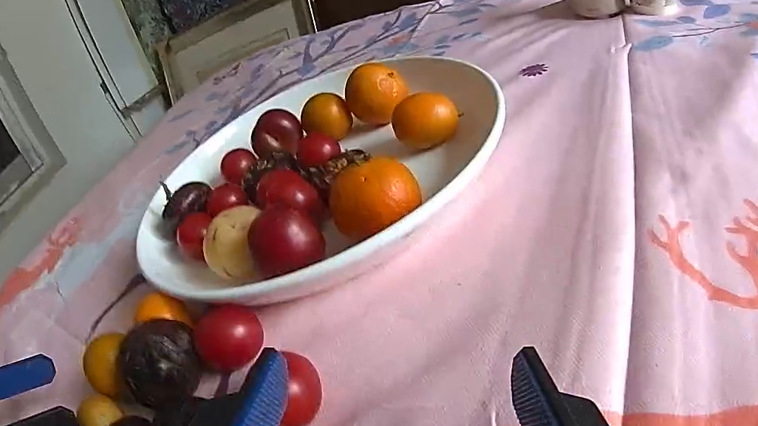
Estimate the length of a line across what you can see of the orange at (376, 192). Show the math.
True size ≈ 4.2 cm
Edges: (332, 215), (412, 175)
Apparent size = sqrt((412 - 332)^2 + (215 - 175)^2) = 89 px
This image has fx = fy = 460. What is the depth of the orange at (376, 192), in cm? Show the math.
Distance = focal length * true size / apparent size = 460 * 4.2 / 89 = 21.7 cm
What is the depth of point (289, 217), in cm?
20.9
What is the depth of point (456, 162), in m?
0.259
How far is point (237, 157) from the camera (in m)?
0.320
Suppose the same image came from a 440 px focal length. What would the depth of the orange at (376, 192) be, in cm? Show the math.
Distance = focal length * true size / apparent size = 440 * 4.2 / 89 = 20.8 cm
